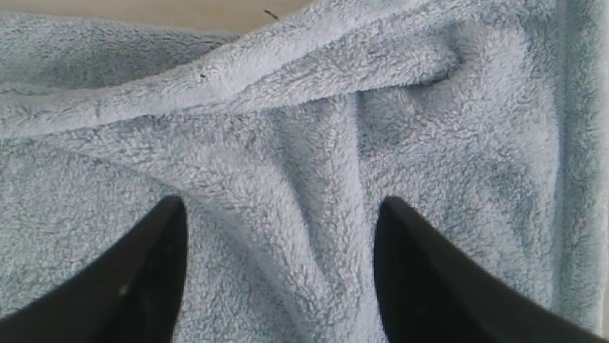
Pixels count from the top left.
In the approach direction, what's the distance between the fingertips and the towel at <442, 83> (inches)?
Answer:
4.3 in in the pointing direction.
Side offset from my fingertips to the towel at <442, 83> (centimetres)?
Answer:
Probably 7.2 cm right.
